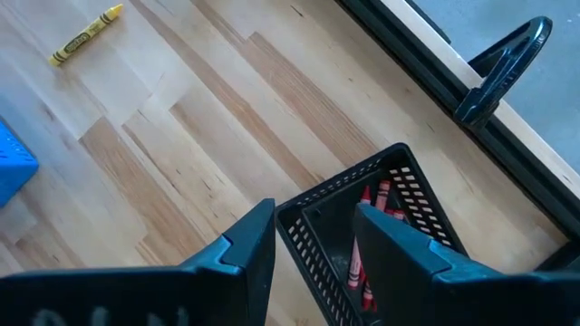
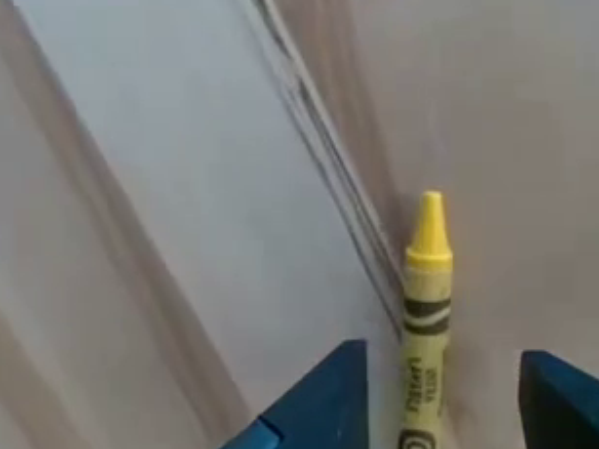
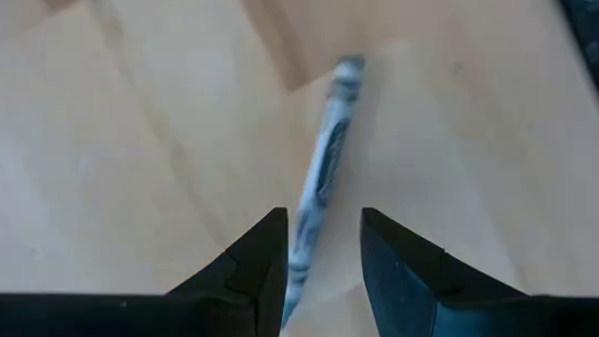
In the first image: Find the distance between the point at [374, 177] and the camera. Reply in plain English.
About 262 millimeters from the camera.
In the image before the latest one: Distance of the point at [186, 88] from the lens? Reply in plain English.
It's about 118 millimeters away.
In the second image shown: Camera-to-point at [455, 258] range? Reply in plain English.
Roughly 110 millimeters.
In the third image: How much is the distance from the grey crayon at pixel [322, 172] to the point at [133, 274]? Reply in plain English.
About 73 millimeters.
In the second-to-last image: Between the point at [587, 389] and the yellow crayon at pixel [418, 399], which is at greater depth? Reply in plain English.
The yellow crayon at pixel [418, 399].
